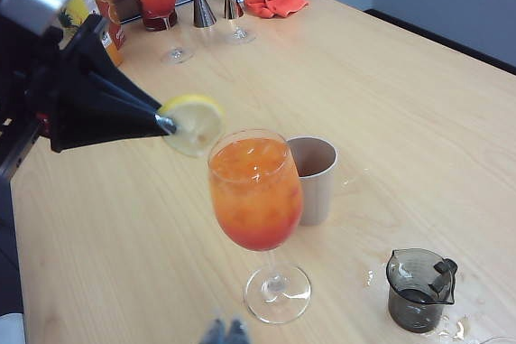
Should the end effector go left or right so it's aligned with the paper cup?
Right for the paper cup.

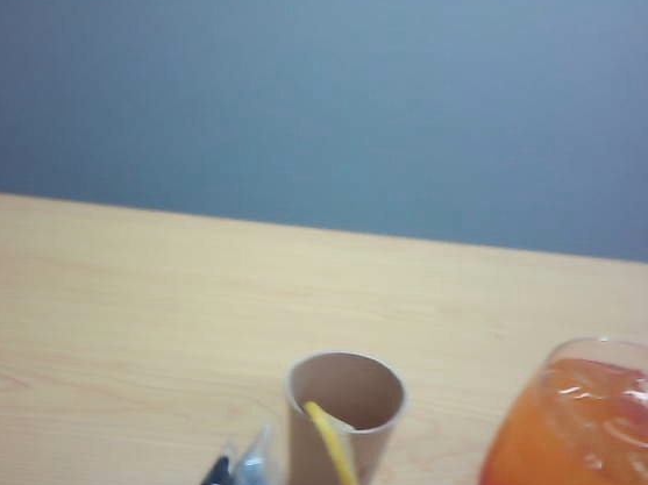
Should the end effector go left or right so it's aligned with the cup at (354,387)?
Right for the cup at (354,387).

